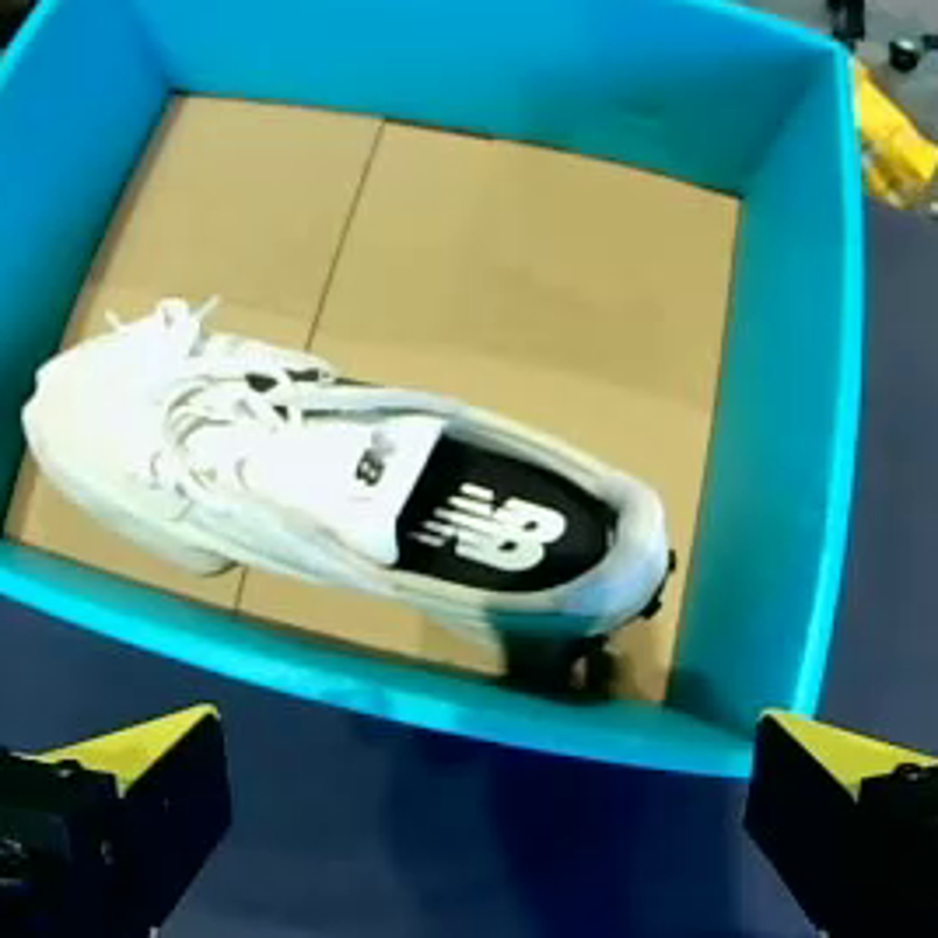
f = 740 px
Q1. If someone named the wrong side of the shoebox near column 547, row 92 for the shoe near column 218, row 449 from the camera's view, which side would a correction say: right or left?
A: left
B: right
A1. A

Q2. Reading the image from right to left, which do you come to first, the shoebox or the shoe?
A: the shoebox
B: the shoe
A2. A

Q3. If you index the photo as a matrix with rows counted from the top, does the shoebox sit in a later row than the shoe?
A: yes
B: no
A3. B

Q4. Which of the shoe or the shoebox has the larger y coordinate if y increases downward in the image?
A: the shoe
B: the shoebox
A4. A

